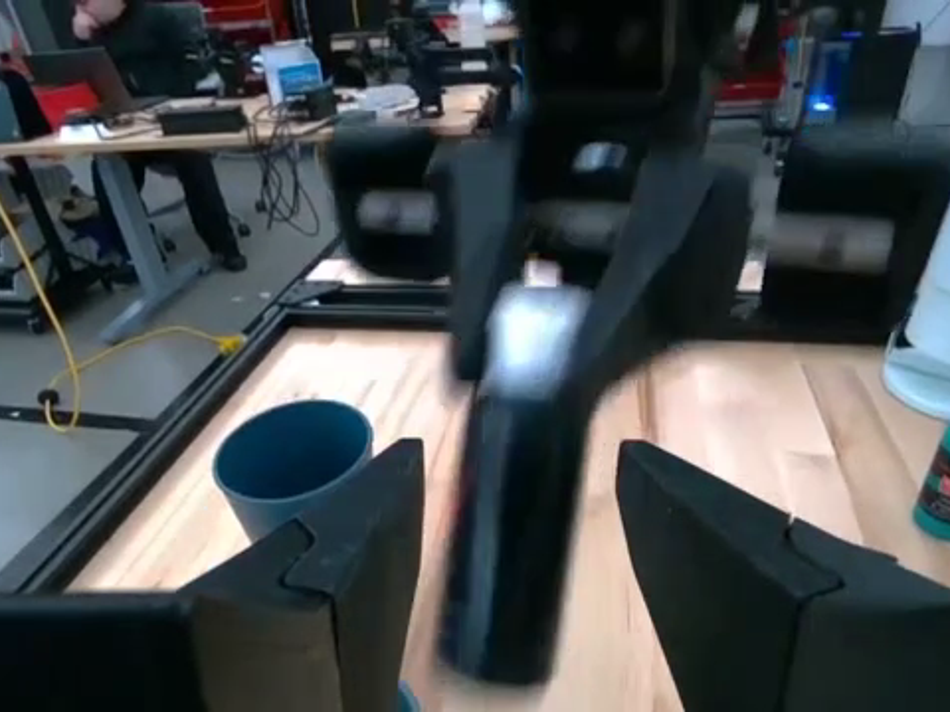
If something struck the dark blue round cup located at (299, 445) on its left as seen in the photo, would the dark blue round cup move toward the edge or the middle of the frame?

The middle

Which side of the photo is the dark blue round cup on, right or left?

Left

